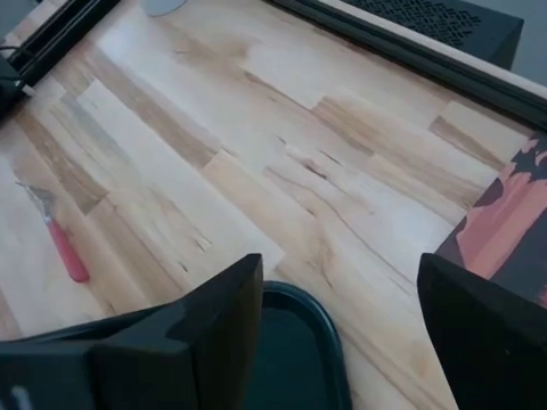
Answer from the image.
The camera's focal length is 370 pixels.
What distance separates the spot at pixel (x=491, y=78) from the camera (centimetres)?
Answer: Approximately 33.1 cm
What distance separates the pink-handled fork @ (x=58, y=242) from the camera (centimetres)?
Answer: Approximately 46.1 cm
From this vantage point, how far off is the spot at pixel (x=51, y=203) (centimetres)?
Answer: Approximately 50.4 cm
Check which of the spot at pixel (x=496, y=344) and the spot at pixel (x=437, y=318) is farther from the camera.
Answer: The spot at pixel (x=437, y=318)
